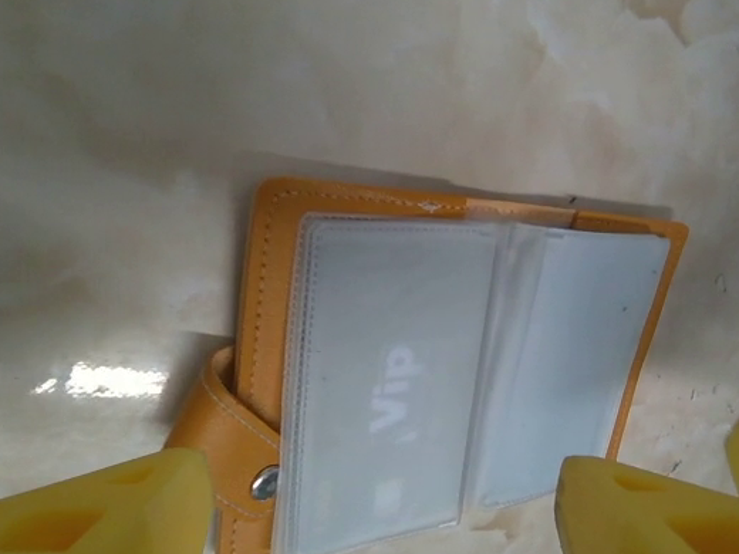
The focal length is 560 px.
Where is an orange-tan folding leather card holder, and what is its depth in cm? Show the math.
Position in the image: (438, 345)
Edges: (402, 535), (445, 195)
Apparent size = sqrt((445 - 402)^2 + (535 - 195)^2) = 343 px
Actual size ≈ 10.0 cm
Distance = focal length * actual size / apparent size = 560 * 10.0 / 343 = 16.3 cm
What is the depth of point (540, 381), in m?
0.179
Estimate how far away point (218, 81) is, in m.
0.115
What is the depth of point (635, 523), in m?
0.067
